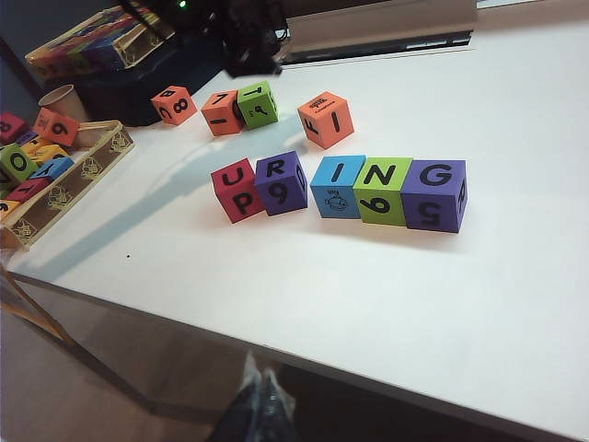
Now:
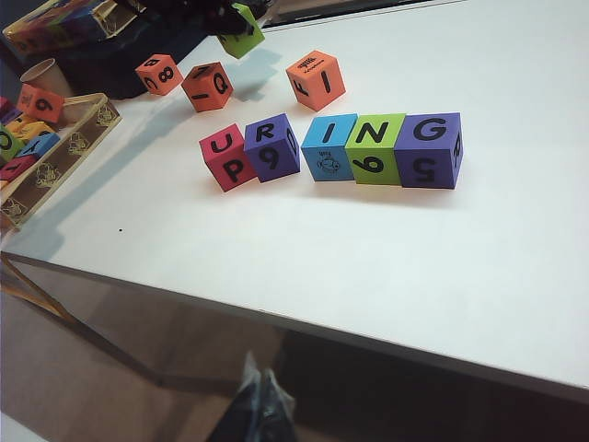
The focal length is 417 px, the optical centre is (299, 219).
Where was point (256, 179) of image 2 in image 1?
[264, 212]
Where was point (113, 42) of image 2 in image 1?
[131, 72]
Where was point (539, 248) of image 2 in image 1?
[541, 296]
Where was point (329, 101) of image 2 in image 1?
[338, 140]
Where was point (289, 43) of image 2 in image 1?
[301, 82]
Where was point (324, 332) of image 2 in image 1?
[326, 371]
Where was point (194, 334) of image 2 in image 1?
[190, 361]
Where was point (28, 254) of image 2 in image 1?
[35, 275]
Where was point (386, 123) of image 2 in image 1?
[394, 167]
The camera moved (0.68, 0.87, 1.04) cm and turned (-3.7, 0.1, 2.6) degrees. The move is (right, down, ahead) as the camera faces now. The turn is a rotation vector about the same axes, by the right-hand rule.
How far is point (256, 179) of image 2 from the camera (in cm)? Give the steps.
Same point in image 1: (264, 212)
Lens distortion: small
With the camera's turn undone = (264, 212) rotated by (3.7, -0.1, -2.6) degrees = (262, 187)
Shift in y = 187 - 179 = 8 px, too small to triangulate
Depth by eye: about 51.4 cm
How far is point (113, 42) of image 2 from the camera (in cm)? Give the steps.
Same point in image 1: (131, 72)
Lens distortion: small
With the camera's turn undone = (131, 72) rotated by (3.7, -0.1, -2.6) degrees = (119, 49)
Shift in y = 49 - 42 = 7 px, too small to triangulate
Depth by eye: about 77.8 cm
